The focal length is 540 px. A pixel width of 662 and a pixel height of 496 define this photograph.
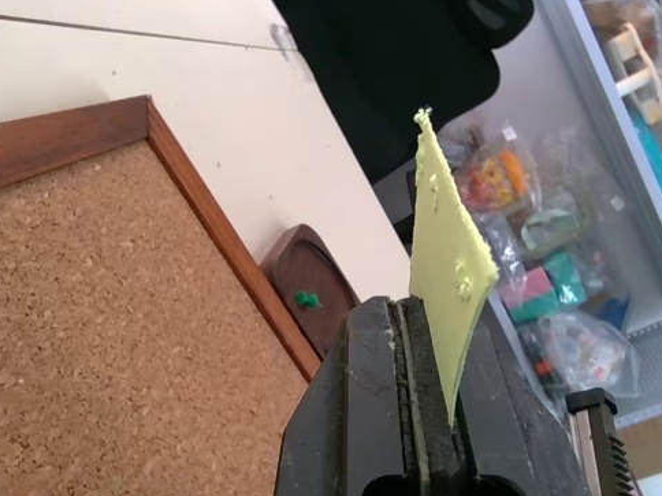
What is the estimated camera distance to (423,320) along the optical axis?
79 mm

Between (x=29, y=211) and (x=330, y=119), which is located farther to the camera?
(x=330, y=119)

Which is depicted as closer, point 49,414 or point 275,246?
point 49,414

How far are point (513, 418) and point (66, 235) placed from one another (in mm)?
156

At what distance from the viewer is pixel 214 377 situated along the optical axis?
205 millimetres

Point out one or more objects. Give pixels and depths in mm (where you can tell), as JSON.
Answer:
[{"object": "small green pin", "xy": [308, 301], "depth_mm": 304}, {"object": "green note", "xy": [447, 250]}]

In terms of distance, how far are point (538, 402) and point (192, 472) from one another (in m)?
0.141

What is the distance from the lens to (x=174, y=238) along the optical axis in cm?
22.5

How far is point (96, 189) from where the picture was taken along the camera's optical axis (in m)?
0.197

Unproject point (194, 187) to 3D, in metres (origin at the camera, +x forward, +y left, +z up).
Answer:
(0.252, 0.062, 0.028)

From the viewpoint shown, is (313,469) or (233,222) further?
(233,222)

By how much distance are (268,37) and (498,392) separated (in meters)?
0.496

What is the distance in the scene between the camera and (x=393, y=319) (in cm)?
8.0

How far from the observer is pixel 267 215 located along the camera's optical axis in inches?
13.26

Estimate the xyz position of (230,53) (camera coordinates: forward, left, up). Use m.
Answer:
(0.402, 0.073, 0.142)

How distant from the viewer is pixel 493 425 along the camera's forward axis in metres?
0.061

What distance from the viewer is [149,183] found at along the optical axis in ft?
0.743

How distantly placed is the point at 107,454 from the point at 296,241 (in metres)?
0.192
